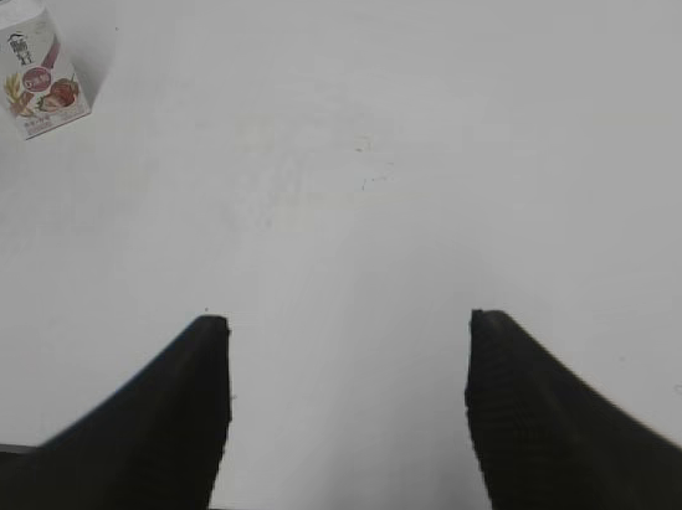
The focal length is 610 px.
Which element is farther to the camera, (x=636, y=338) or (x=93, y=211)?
(x=93, y=211)

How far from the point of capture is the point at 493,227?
429 millimetres

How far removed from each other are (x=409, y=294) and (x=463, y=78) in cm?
22.5

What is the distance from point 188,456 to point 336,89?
45.1 cm

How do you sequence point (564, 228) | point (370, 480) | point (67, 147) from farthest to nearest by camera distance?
point (67, 147) > point (564, 228) > point (370, 480)

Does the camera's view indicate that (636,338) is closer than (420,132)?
Yes

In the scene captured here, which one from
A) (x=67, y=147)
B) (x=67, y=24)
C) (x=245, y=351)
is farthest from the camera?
(x=67, y=24)

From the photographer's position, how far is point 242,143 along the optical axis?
478 mm

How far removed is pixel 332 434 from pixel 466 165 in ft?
0.751

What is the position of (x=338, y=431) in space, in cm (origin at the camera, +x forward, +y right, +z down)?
(34.8, -0.1, 9.9)

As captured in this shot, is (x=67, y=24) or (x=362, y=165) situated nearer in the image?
(x=362, y=165)

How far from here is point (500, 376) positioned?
10.0cm

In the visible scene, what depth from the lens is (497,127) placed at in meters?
0.487

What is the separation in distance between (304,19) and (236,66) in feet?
0.296

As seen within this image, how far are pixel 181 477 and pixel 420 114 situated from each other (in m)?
0.438

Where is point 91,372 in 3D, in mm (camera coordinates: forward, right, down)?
(370, -147, 69)

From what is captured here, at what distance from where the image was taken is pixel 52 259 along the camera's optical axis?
0.416 metres

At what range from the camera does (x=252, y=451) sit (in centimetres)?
34.2

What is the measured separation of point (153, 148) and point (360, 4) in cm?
25.3

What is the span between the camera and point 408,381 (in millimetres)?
365

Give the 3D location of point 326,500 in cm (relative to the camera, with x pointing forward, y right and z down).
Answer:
(32.8, -0.8, 12.9)

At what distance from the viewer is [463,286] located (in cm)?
40.2

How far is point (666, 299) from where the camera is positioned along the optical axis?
395 millimetres
